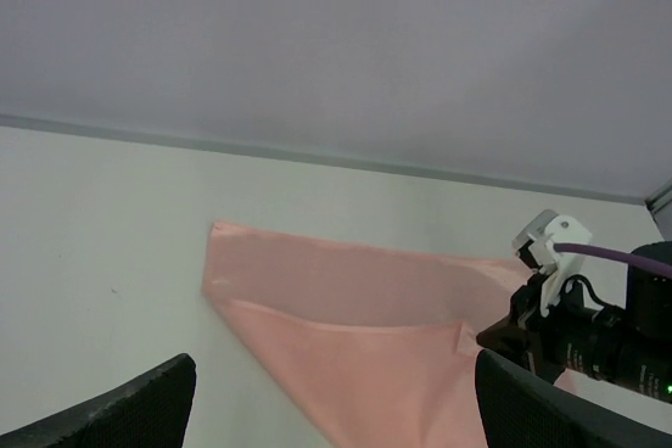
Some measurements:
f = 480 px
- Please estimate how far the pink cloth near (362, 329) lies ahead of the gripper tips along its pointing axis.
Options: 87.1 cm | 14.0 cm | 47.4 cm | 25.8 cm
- 25.8 cm
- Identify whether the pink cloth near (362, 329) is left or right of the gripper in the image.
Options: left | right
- right
